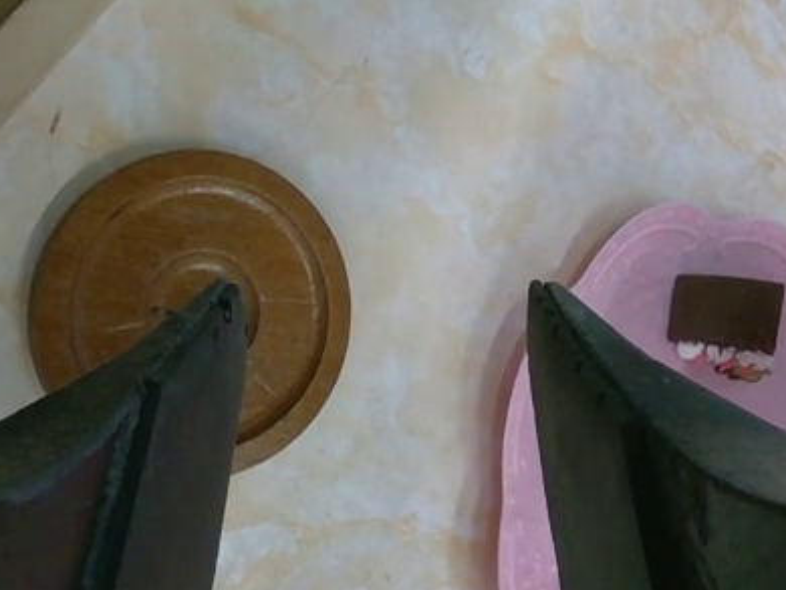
Q: If this photo were cut into a left photo and a right photo, which one, left or right, would the brown snack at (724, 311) mostly fit into?
A: Right
Q: Would pulling the brown snack to the right bring it closer to the centre of the photo?
A: No
